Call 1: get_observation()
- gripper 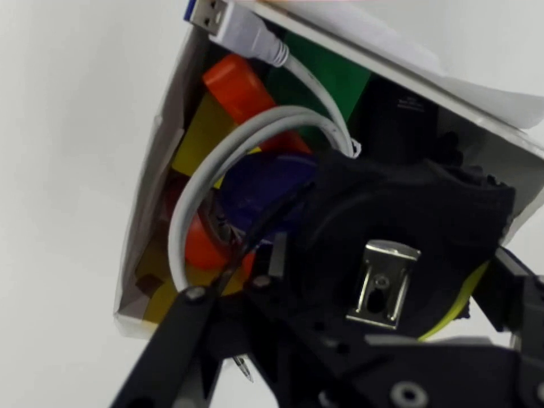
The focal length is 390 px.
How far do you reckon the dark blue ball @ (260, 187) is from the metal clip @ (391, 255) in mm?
85 mm
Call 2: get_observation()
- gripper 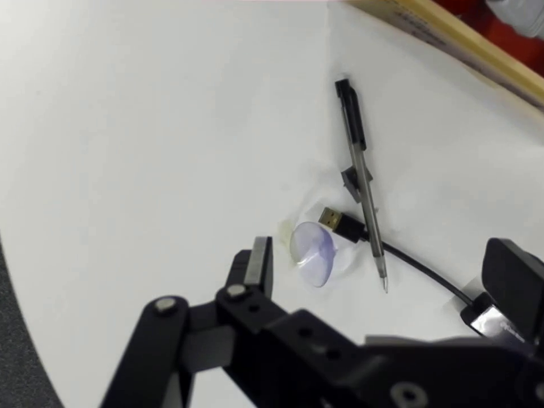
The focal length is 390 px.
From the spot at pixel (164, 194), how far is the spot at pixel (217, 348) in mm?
180 mm
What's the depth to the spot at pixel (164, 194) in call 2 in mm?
272 mm
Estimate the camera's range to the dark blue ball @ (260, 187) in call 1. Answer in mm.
198 mm
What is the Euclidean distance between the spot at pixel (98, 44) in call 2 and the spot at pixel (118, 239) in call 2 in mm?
130 mm
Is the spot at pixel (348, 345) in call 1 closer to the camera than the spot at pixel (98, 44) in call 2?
yes
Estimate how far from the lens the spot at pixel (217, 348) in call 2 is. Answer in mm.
109 mm
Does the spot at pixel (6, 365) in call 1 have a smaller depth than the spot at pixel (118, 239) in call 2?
no
